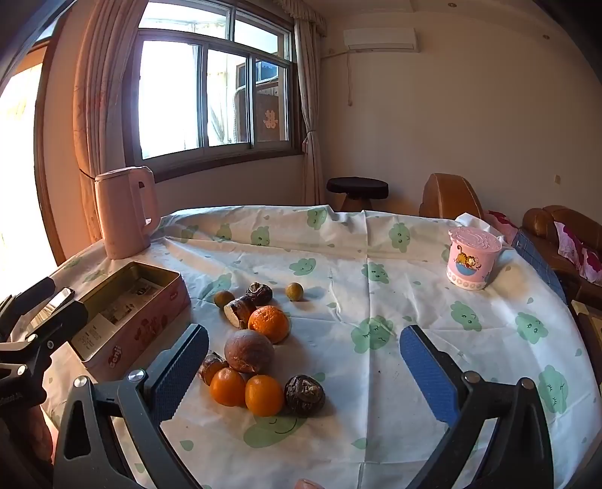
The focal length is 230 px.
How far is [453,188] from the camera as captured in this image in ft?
3.68

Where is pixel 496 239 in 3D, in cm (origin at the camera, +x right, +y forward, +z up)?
(34.3, 30.4, 3.5)

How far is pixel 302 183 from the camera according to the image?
2.41 metres

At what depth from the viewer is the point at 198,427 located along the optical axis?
151mm

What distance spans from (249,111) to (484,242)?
1957 millimetres

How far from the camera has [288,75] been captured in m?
1.82

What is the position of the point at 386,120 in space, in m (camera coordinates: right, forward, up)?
(0.870, 1.984, 1.453)

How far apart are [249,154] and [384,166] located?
4.640 ft

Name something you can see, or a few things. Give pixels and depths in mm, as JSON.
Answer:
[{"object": "open pink tin box", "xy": [132, 331], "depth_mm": 210}, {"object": "pink lidded cup", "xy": [472, 258], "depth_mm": 296}, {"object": "round brown fruit", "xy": [249, 352], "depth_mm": 193}]

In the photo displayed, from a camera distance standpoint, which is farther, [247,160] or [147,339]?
[247,160]

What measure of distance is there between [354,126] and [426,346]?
103.18 inches

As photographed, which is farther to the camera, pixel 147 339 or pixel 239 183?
pixel 239 183

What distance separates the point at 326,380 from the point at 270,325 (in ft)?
0.27

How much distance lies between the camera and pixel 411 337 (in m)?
0.10

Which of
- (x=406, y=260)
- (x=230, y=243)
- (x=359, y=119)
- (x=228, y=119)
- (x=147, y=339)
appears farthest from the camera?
(x=359, y=119)

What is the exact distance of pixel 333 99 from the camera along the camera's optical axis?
213.3cm

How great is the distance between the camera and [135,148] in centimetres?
91.4

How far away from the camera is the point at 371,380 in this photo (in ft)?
0.66
